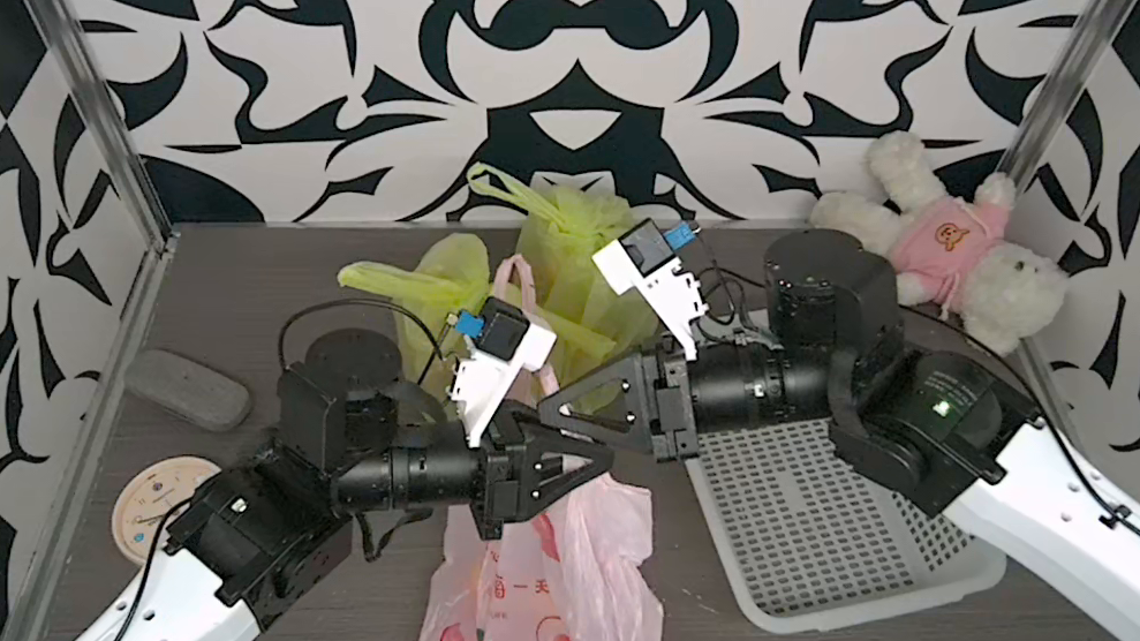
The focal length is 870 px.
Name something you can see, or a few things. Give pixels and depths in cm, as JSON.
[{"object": "grey oval stone", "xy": [212, 400], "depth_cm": 100.8}]
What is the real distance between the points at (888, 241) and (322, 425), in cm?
89.4
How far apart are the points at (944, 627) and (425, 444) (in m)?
0.525
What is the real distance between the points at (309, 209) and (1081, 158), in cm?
100.6
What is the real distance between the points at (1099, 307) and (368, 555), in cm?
91.5
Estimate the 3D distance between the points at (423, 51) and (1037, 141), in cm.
79.6
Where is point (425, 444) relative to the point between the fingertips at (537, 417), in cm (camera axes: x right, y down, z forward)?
-7.2, 1.5, -1.7
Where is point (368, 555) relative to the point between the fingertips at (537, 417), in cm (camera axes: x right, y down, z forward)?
-11.3, 9.2, 0.2
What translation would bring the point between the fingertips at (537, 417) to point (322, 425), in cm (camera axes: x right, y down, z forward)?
-12.0, -0.6, -9.2
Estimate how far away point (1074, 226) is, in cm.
108.2
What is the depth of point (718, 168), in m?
1.210
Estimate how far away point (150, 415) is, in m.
1.025
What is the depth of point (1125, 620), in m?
0.442
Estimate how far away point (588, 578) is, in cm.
62.6
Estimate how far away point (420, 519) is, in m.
0.612
